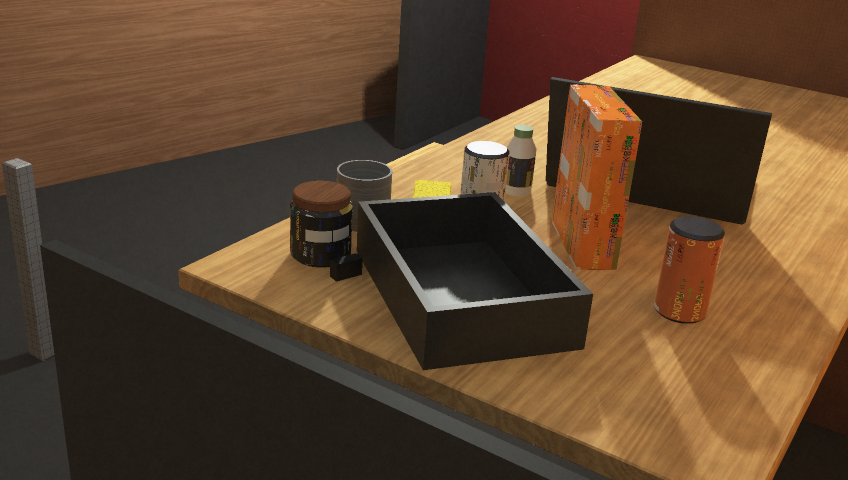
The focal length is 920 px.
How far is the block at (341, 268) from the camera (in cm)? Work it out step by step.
Physical size ≈ 4.3 cm
Opposite edges: (330, 271), (361, 263)
Size in the image = √((361 - 330)² + (271 - 263)²) = 32 px
Distance = focal length × physical size / size in the image = 920 × 4.3 / 32 = 123.6 cm
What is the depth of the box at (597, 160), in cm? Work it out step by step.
Physical size ≈ 26.1 cm
Opposite edges: (583, 269), (608, 86)
Size in the image = √((608 - 583)² + (269 - 86)²) = 185 px
Distance = focal length × physical size / size in the image = 920 × 26.1 / 185 = 129.8 cm
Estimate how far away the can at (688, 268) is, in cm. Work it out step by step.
Physical size ≈ 13.2 cm
Opposite edges: (677, 321), (700, 217)
Size in the image = √((700 - 677)² + (321 - 217)²) = 107 px
Distance = focal length × physical size / size in the image = 920 × 13.2 / 107 = 113.5 cm
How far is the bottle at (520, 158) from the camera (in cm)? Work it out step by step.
Physical size ≈ 11.4 cm
Opposite edges: (519, 195), (522, 125)
Size in the image = √((522 - 519)² + (195 - 125)²) = 70 px
Distance = focal length × physical size / size in the image = 920 × 11.4 / 70 = 149.8 cm
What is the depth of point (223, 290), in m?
1.162
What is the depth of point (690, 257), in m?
1.111
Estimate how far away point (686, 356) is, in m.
1.084
